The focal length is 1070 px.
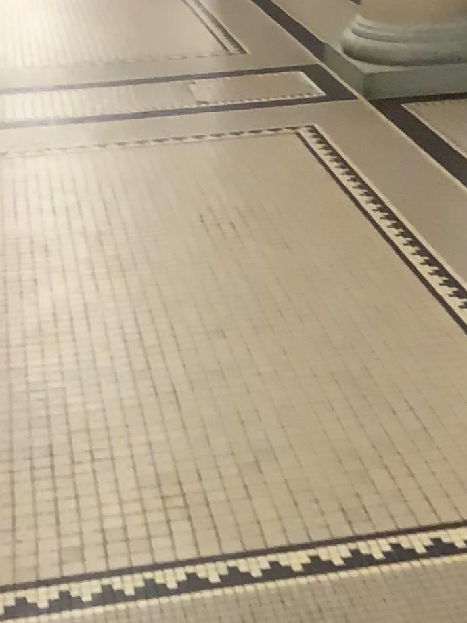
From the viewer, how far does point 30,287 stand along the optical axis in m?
3.21

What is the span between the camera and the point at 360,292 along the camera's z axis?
310 centimetres

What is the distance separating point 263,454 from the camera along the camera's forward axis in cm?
234

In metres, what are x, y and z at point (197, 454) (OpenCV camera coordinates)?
(-0.08, 0.32, 2.36)

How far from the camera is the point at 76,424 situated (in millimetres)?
2491

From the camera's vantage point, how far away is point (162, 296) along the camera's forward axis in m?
3.11

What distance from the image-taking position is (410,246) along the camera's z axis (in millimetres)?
3407

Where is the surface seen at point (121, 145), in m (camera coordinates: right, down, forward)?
(-0.45, -0.67, 4.46)

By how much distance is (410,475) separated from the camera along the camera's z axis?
7.39 feet

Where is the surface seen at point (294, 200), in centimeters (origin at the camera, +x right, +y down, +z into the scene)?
(21, -38, 381)

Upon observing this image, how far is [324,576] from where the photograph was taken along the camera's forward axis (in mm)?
1976

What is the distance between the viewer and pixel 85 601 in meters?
1.93
